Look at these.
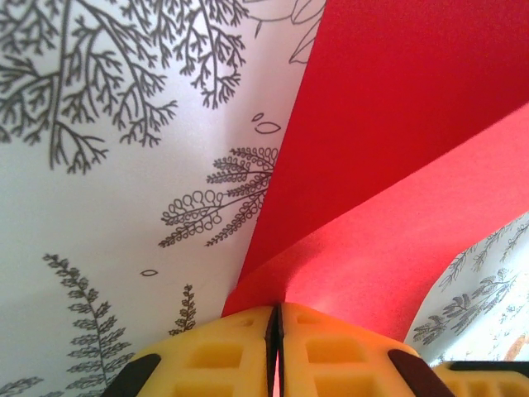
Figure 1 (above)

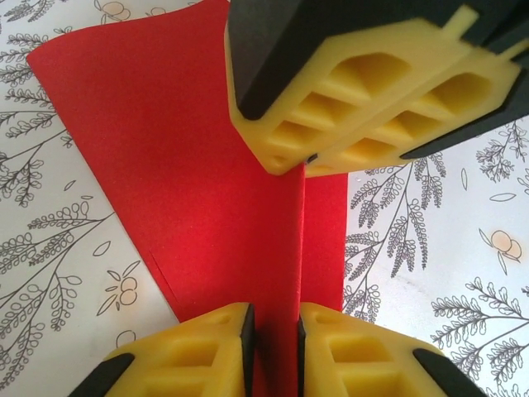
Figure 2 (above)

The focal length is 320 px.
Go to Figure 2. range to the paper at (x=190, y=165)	4.8 inches
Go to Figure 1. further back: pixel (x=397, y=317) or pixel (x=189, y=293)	Pixel (x=397, y=317)
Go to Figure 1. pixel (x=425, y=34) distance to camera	2.6 inches
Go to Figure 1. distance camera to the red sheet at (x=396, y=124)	2.8 inches
